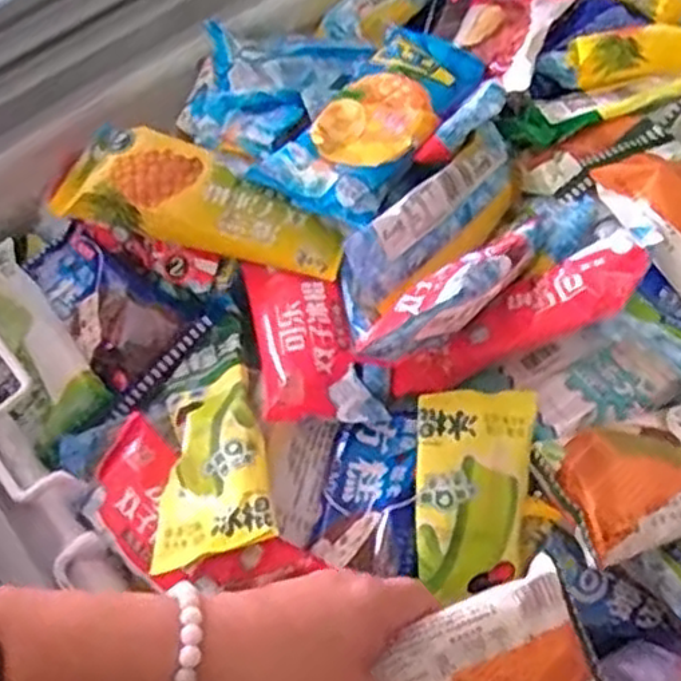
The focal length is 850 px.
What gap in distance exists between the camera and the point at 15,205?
0.68 metres

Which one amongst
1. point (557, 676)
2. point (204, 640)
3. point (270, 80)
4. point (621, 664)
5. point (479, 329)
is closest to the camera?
point (204, 640)

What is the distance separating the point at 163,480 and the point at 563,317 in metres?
0.26

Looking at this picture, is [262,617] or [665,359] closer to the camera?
[262,617]

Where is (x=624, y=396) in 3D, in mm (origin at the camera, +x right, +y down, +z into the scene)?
(175, 35, 516)

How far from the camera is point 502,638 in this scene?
0.39 metres

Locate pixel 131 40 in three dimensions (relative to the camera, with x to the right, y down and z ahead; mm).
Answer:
(-164, -236, 672)

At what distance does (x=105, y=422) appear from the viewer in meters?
0.55

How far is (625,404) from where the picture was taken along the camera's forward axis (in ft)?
1.69

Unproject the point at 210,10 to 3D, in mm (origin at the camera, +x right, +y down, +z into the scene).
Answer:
(-106, -270, 692)

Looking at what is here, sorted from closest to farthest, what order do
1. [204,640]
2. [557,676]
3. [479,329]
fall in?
1. [204,640]
2. [557,676]
3. [479,329]

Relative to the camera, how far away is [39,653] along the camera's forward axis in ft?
1.02

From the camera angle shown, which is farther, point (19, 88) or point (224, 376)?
point (19, 88)

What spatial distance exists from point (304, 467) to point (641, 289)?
0.787ft

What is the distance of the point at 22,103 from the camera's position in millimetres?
653

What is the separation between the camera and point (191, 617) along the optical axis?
32.6cm

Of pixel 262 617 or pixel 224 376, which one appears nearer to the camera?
pixel 262 617

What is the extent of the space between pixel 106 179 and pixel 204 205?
7.1 centimetres

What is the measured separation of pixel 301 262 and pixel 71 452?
18.7cm

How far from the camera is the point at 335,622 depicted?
34.5cm

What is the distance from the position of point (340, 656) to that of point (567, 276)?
28.2 cm

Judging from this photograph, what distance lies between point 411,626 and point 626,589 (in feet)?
0.57

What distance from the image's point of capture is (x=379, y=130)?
601 mm
